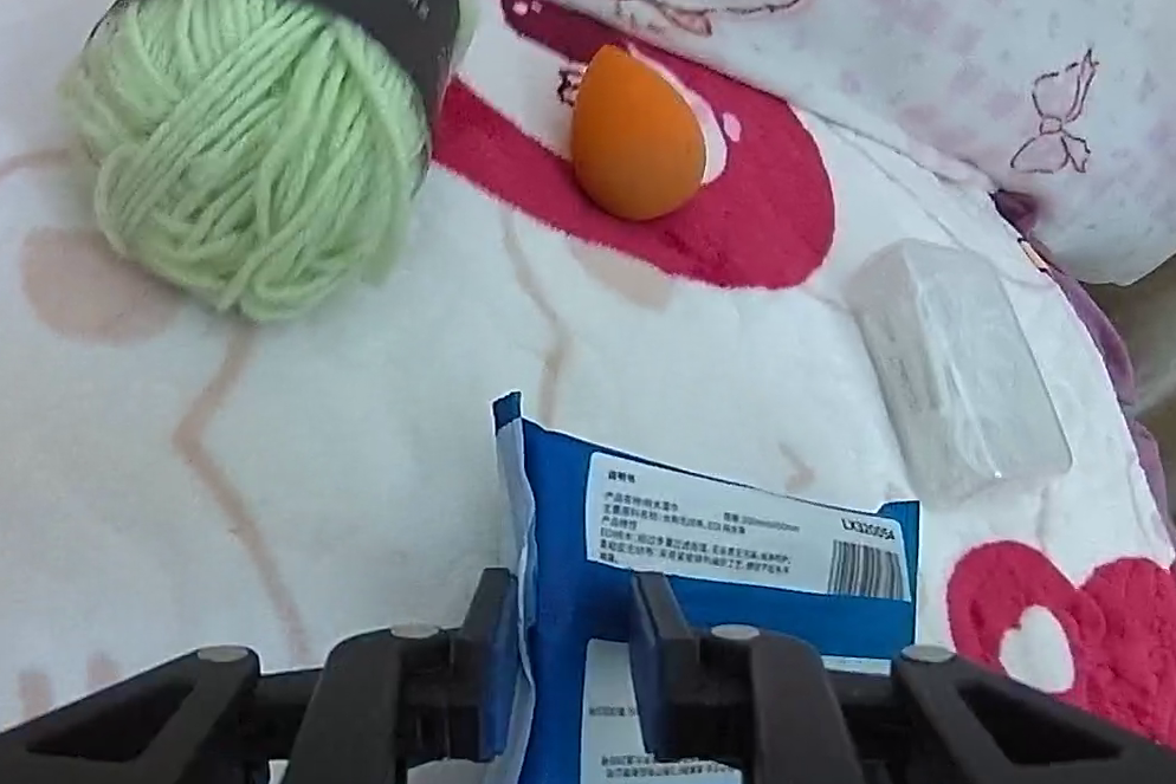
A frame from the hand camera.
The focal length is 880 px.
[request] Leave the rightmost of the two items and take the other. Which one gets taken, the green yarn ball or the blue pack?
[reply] the green yarn ball
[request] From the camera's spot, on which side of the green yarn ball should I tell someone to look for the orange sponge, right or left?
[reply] right
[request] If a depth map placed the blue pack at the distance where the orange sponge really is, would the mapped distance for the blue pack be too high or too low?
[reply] too high
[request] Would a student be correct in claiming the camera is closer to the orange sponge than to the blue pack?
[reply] no
